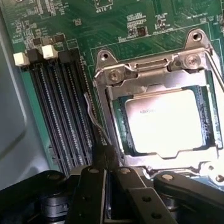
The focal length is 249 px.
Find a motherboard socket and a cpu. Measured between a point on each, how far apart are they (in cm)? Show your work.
Motherboard socket: at (161, 110), depth ≈ 15.2 cm
Cpu: at (168, 122), depth ≈ 15.3 cm
Difference across the image ≈ 0.9 cm
Depth difference = 15.3 − 15.2 = 0.1 cm
Total distance = √(difference across the image² + depth difference²) = √(0.9² + 0.1²) = 0.9 cm
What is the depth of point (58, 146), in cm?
18.5
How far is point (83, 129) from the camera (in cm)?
17.6
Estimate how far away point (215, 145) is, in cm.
15.2
